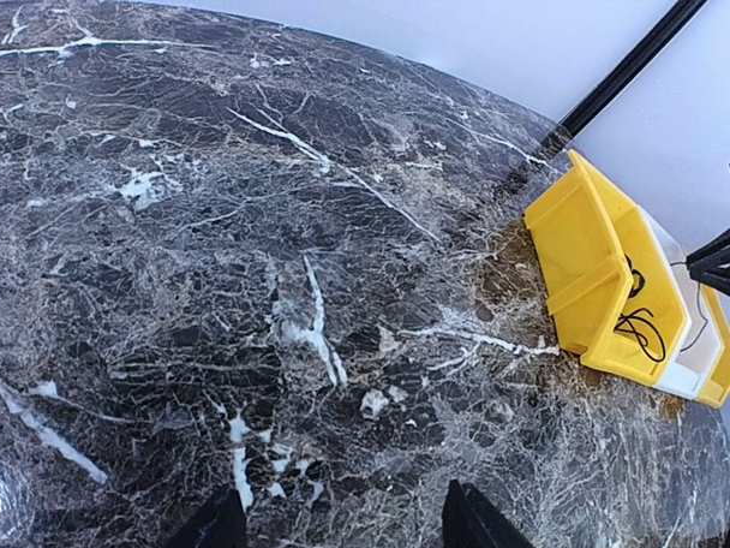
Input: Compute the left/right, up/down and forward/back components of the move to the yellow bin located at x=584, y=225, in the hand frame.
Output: right: 19.1 cm, up: 2.0 cm and forward: 21.5 cm
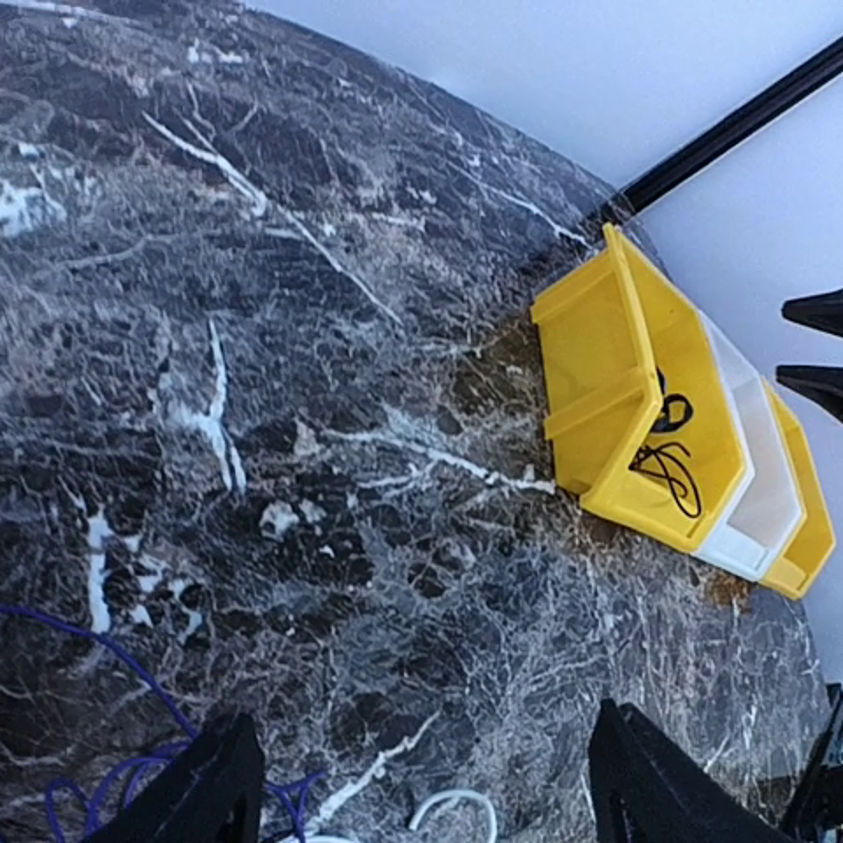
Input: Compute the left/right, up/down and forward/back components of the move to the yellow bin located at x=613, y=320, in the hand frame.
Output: right: 11.2 cm, up: 0.7 cm and forward: 26.7 cm
